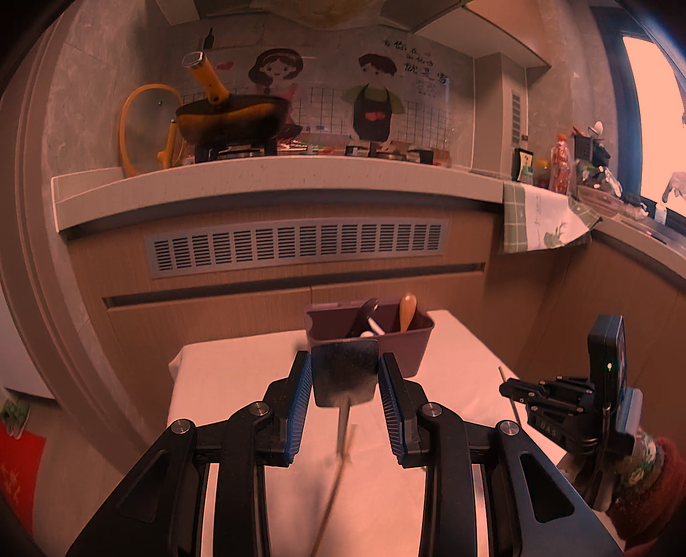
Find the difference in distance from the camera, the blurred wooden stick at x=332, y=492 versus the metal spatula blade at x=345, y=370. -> 115 mm.
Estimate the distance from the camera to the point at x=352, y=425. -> 335 mm.
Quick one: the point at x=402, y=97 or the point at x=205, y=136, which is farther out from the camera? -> The point at x=402, y=97.
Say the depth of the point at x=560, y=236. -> 580 mm.
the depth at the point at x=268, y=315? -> 495 mm.
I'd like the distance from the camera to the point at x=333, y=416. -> 349 mm.
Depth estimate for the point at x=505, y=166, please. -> 923 mm.
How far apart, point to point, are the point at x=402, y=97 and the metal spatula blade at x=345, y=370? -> 1144 mm.
